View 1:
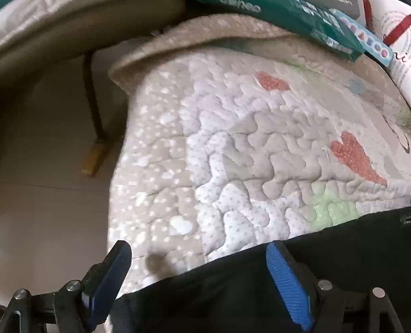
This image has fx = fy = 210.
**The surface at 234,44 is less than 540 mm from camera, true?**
yes

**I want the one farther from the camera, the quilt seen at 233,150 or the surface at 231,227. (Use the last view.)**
the quilt seen at 233,150

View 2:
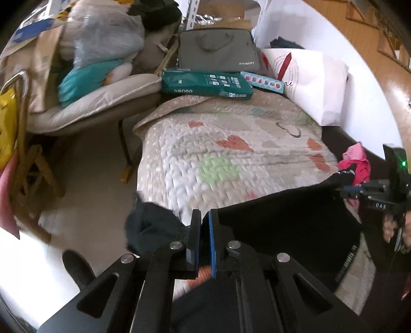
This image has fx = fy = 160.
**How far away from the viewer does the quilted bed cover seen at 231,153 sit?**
about 371 mm

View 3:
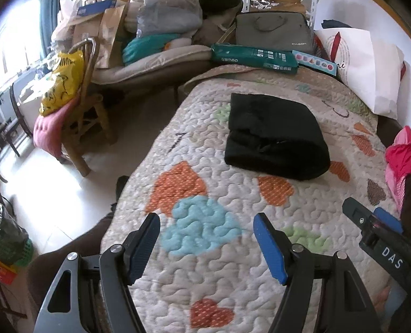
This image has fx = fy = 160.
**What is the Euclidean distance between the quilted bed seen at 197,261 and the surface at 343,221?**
about 233 mm

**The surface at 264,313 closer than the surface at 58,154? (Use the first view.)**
yes

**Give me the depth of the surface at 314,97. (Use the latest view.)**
about 443 mm

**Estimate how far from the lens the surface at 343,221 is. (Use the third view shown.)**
about 183 mm

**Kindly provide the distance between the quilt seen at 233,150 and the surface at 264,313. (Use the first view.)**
about 109 mm

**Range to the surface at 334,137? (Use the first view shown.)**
about 190 mm

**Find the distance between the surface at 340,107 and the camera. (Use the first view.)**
about 243 mm

